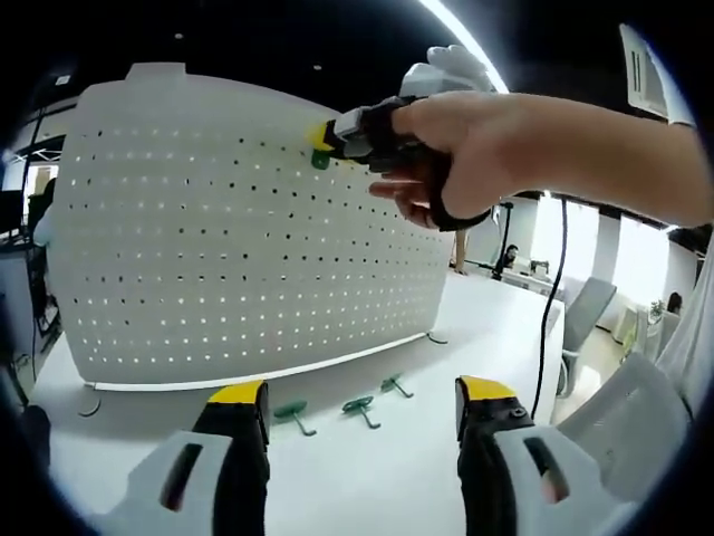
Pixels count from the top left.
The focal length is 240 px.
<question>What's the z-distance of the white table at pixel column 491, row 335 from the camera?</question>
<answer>59.7 centimetres</answer>
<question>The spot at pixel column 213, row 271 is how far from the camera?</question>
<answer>22.6 centimetres</answer>
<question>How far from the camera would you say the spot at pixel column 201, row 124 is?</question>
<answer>16.9 centimetres</answer>
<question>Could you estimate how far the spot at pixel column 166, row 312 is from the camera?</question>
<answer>19.7 centimetres</answer>
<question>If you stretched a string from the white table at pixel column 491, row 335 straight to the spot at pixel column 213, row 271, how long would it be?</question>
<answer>68.6 centimetres</answer>
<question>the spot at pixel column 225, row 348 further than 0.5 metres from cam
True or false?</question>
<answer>false</answer>
